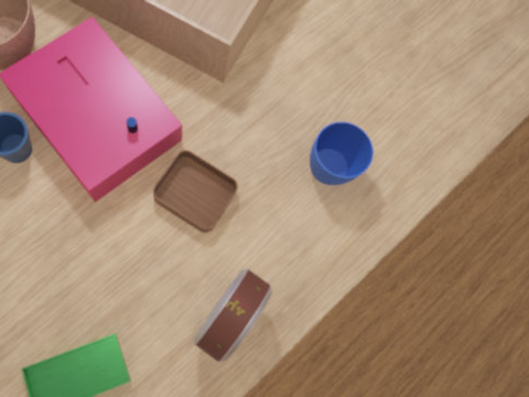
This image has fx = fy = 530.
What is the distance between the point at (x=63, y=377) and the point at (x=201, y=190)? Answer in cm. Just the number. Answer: 23
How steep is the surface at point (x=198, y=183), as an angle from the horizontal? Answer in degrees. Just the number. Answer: 0
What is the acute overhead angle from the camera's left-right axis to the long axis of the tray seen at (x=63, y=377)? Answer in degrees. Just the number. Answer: 22
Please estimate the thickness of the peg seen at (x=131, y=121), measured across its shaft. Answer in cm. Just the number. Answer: 1
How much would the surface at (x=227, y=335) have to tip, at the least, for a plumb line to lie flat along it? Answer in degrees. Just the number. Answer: 60
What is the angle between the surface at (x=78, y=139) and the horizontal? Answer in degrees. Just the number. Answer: 0
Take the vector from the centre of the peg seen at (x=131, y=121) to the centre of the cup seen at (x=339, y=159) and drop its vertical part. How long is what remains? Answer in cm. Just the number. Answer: 21
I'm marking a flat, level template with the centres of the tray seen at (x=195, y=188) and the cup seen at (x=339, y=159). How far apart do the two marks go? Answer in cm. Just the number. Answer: 15
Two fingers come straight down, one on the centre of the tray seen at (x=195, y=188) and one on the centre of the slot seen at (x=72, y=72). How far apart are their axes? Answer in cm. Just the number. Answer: 17
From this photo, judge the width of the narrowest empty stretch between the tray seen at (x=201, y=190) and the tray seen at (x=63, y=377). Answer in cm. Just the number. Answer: 13
